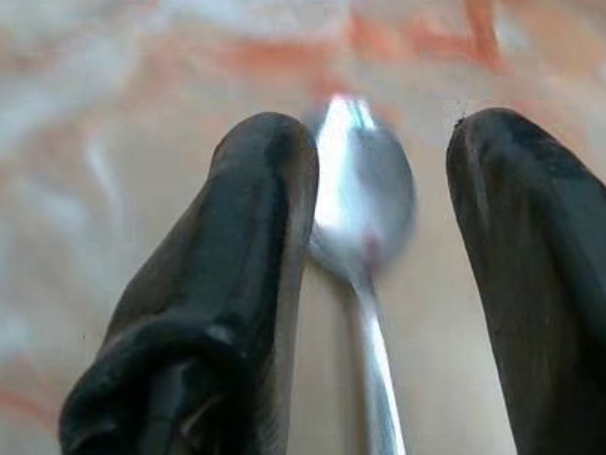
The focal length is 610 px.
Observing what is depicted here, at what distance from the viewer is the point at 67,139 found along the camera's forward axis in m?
0.197

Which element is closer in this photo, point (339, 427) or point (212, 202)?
point (212, 202)

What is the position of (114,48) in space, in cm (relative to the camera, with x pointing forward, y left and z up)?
(23.2, 7.0, 6.7)

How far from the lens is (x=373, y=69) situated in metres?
0.234

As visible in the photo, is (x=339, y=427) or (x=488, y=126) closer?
(x=488, y=126)

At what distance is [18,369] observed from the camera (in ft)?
0.483

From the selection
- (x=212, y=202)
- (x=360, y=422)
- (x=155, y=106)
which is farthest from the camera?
(x=155, y=106)

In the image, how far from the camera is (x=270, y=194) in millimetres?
69

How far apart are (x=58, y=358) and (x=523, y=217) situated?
0.394ft

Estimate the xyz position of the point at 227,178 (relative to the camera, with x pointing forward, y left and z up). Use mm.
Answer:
(72, 9, 6)

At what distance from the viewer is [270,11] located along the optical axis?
0.258 m

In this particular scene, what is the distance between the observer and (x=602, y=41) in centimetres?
27.3

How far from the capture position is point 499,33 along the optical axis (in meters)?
0.266

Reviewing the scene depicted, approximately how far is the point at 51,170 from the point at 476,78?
0.160m

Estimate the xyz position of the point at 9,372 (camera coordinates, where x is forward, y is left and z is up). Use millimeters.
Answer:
(147, 66, -33)

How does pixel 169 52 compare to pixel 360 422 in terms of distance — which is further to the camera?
pixel 169 52

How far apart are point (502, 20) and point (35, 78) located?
0.656ft

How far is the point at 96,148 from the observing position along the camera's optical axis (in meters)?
0.195

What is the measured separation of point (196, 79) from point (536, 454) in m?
0.186

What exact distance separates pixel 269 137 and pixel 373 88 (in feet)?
0.495

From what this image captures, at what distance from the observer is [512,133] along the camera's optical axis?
0.081 metres

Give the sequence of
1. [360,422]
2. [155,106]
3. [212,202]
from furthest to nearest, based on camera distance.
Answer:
[155,106], [360,422], [212,202]

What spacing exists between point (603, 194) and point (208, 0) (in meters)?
0.226
